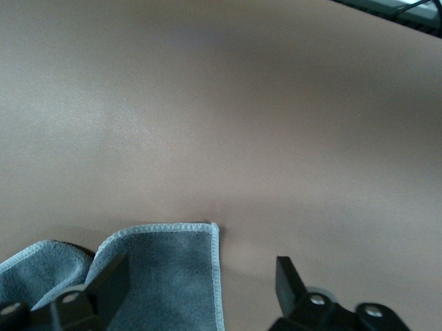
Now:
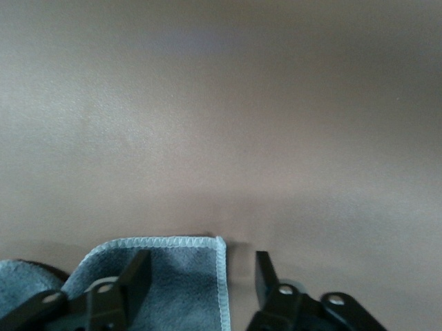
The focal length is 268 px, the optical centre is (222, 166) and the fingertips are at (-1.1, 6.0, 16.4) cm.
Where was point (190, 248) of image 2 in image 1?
[191, 232]
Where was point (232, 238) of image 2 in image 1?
[224, 224]
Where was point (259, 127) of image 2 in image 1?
[247, 137]
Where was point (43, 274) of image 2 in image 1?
[76, 251]
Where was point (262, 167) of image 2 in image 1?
[250, 169]
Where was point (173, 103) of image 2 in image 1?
[179, 117]
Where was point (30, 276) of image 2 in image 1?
[66, 252]
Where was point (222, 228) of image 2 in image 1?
[216, 217]
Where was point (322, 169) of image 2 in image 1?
[298, 172]
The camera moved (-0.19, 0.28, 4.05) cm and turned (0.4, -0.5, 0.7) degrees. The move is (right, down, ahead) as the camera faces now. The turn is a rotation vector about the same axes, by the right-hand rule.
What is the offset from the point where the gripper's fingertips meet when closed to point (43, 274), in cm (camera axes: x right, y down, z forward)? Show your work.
Match in image 1: (76, 251)
Lens distortion: small
Corrected for the turn = (76, 251) rotated by (-0.4, 0.5, -0.7) degrees = (80, 254)
Parallax in x = 80 − 43 = 37 px
Pixels from centre = 80 − 222 = -142 px
Depth = (focal length × move right − pixels from centre × move ahead) ÷ parallax = (268 × (-0.19) − (-142) × 4.05) ÷ 37 = (-50.92 − (-575.1)) ÷ 37 = 524.18 ÷ 37 = 14.2 cm
Right of the camera = (x − centre x) × depth ÷ focal length = (43 − 222) × 14.2 ÷ 268 = -9.5 cm
Down from the camera = (y − centre y) × depth ÷ focal length = (274 − 166) × 14.2 ÷ 268 = 5.7 cm
From the fingertips = (right, down, depth) − fingertips = (-9.5, 5.7, 14.2) − (-1.1, 6.0, 16.4) = (-8.4, -0.3, -2.2) cm
Is that point where the fingertips would close? no
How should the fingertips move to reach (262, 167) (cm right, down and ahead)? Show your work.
Match in image 1: (250, 169)
Lens distortion: small
Corrected for the turn = (250, 169) rotated by (-0.4, 0.5, -0.7) degrees = (252, 171)
Parallax in x = 252 − 262 = -10 px
Pixels from centre = 252 − 222 = 30 px
Depth = (focal length × move right − pixels from centre × move ahead) ÷ parallax = (268 × (-0.19) − 30 × 4.05) ÷ (-10) = (-50.92 − 121.5) ÷ (-10) = -172.42 ÷ (-10) = 17.2 cm
Right of the camera = (x − centre x) × depth ÷ focal length = (262 − 222) × 17.2 ÷ 268 = 2.6 cm
Down from the camera = (y − centre y) × depth ÷ focal length = (167 − 166) × 17.2 ÷ 268 = 0.1 cm
From the fingertips = (right, down, depth) − fingertips = (2.6, 0.1, 17.2) − (-1.1, 6.0, 16.4) = (3.7, -5.9, 0.8) cm
Is that point where the fingertips would close? no
